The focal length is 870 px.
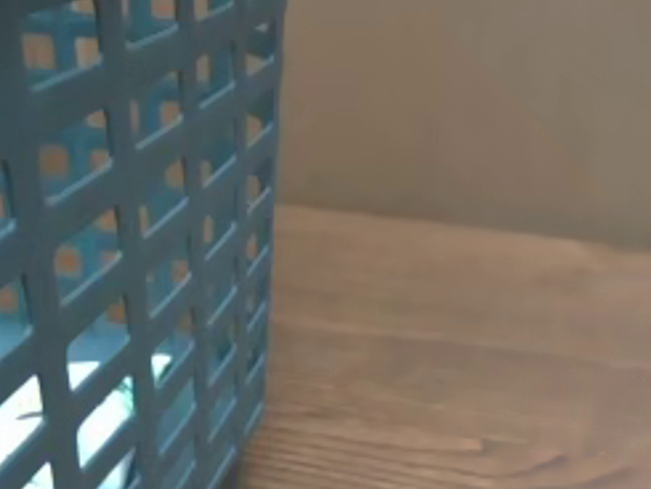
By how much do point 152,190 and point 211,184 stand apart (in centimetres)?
3.7

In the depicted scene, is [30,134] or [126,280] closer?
[30,134]

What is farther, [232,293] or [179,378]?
[232,293]

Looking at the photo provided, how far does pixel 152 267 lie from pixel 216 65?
0.062 metres

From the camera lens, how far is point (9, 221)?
0.170m

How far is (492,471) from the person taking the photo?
1.237 ft

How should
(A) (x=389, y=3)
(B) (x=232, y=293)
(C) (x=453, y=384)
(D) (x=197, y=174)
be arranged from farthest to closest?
(A) (x=389, y=3) → (C) (x=453, y=384) → (B) (x=232, y=293) → (D) (x=197, y=174)

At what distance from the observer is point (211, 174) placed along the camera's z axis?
0.265 meters

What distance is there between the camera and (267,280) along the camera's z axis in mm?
336

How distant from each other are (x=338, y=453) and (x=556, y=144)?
0.313m

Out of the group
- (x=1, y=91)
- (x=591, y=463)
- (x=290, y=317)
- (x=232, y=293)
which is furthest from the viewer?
(x=290, y=317)

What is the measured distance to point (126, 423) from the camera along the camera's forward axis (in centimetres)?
23.1

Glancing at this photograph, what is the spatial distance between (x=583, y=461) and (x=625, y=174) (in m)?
0.279

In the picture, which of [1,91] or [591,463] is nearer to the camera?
[1,91]

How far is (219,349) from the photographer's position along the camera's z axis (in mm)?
295

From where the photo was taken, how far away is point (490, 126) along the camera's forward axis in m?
0.622

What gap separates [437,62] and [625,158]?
14.9cm

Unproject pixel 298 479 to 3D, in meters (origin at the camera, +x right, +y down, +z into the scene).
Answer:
(-0.011, 0.104, 0.378)

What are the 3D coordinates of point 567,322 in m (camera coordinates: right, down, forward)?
(0.144, 0.046, 0.500)

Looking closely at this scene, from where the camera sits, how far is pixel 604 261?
57.7 centimetres

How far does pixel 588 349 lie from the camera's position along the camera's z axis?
0.473m

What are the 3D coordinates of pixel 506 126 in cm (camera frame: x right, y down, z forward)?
(13.0, -8.4, 61.8)

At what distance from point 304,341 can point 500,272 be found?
0.154 m
